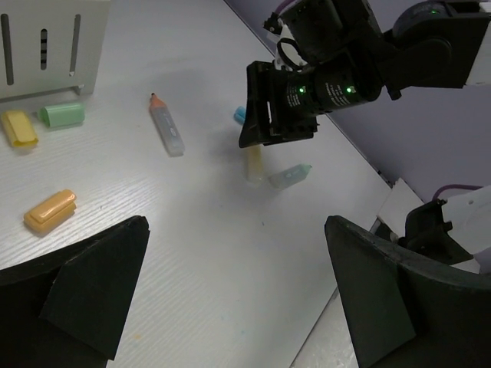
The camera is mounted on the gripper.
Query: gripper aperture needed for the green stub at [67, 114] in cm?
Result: Roughly 2.4 centimeters
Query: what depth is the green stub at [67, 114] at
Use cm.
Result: Roughly 33.7 centimeters
